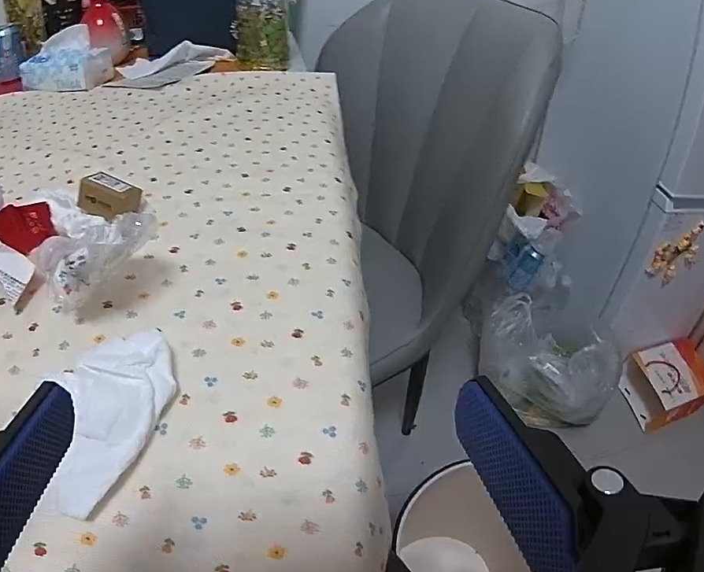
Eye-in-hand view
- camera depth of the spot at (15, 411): 22.6 cm
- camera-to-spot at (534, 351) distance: 106.3 cm
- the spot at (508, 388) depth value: 110.1 cm
